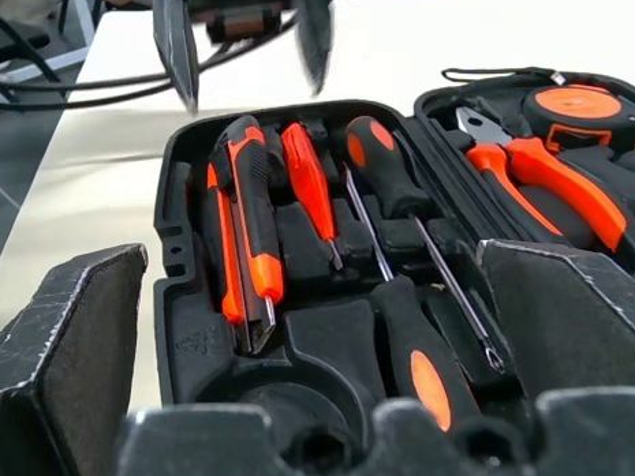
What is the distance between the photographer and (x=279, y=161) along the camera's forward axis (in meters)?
0.29

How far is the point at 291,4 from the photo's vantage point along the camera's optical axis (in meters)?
0.26

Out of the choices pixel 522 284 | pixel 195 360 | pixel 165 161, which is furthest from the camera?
pixel 165 161

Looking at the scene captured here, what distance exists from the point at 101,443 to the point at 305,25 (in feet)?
0.75

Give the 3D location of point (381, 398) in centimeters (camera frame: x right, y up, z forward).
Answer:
(2.2, -5.6, 18.8)

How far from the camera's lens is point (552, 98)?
1.068 feet

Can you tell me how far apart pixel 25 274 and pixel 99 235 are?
0.05 meters

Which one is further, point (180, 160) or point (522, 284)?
point (180, 160)

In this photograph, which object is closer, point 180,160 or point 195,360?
point 195,360

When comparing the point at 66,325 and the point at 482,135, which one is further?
the point at 482,135

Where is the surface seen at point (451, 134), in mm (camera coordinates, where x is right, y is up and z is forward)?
(74, 58, 305)

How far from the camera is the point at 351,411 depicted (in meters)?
0.19

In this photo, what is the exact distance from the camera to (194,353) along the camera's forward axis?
20.6 cm

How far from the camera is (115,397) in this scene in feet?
0.24

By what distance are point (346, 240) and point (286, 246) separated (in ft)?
0.09

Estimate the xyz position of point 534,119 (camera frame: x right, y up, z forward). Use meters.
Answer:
(0.124, 0.068, 0.314)

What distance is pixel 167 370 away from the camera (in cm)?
19.8

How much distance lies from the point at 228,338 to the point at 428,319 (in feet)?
0.27

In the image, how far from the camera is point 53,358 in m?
0.06

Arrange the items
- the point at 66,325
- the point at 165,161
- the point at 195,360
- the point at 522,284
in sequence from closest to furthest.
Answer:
the point at 66,325
the point at 522,284
the point at 195,360
the point at 165,161

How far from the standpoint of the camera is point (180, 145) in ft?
0.98

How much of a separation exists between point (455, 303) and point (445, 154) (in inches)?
3.80

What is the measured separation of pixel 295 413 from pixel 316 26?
0.17 m
